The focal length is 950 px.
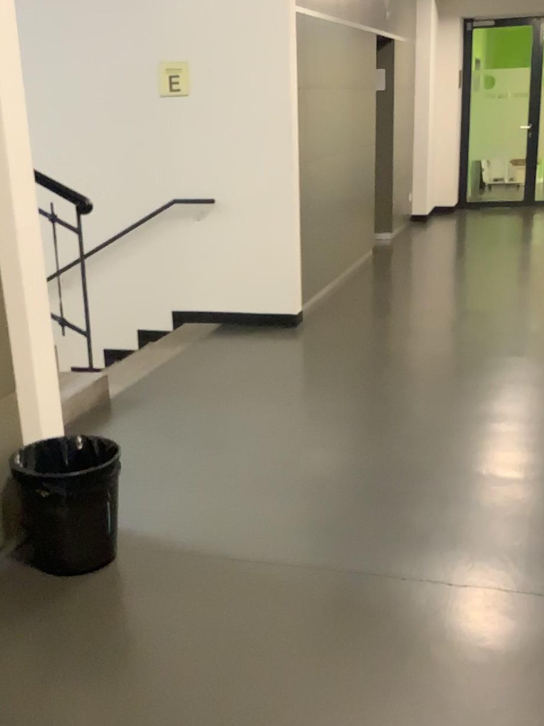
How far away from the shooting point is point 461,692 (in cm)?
246

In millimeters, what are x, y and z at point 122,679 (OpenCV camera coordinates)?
(-416, 879, 2573)

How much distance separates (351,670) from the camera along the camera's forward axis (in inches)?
102

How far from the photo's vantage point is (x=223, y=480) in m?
3.98

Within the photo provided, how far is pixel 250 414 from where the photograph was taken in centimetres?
480

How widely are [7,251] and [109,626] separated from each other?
131 centimetres

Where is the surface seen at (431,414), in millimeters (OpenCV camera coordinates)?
(786, 257, 4695)

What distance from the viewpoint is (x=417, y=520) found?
3.54m

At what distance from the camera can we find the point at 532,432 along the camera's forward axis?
4.40 meters

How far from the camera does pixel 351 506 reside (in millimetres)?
3678

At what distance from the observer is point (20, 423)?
3.36m

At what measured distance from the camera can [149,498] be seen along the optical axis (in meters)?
3.81

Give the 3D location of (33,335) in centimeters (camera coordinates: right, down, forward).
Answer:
(-84, -10, 335)
